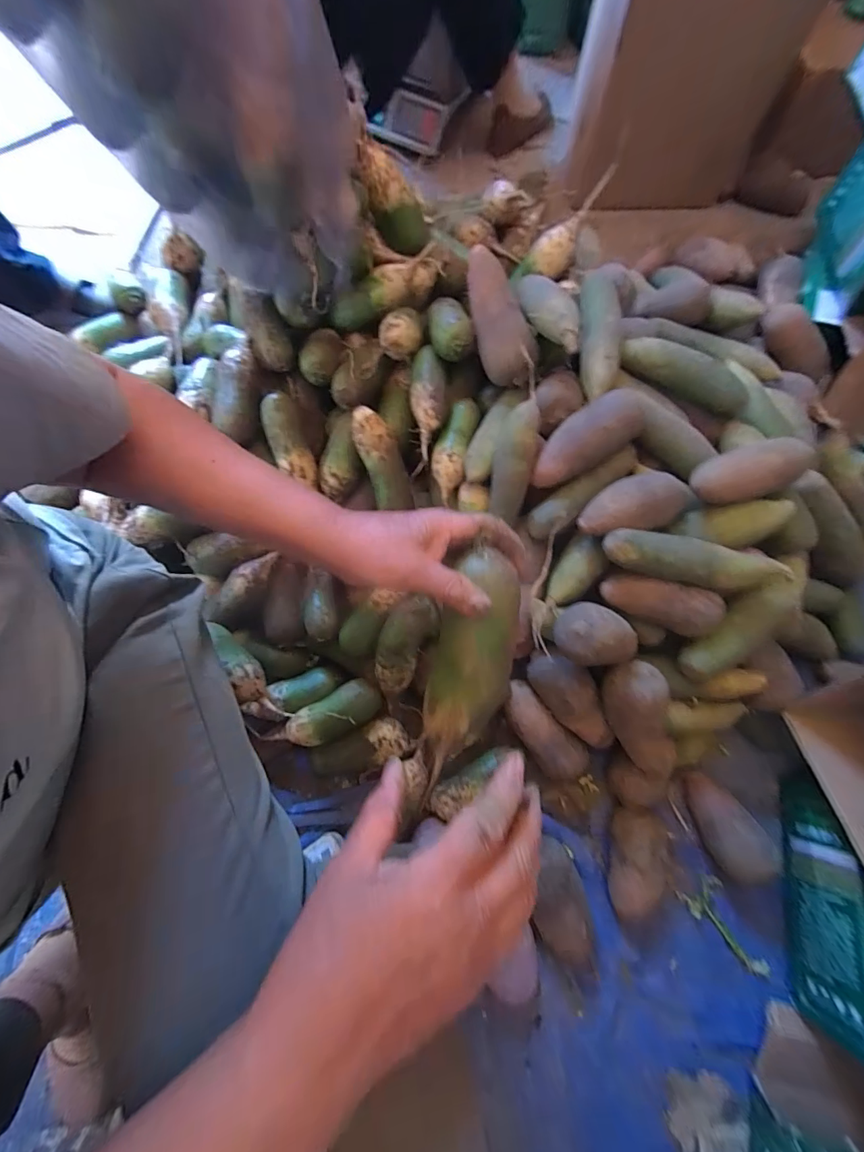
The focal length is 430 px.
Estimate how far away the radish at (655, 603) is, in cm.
54.9
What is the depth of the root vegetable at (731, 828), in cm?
58.4
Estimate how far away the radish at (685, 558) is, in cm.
51.9
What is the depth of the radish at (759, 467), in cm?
51.7
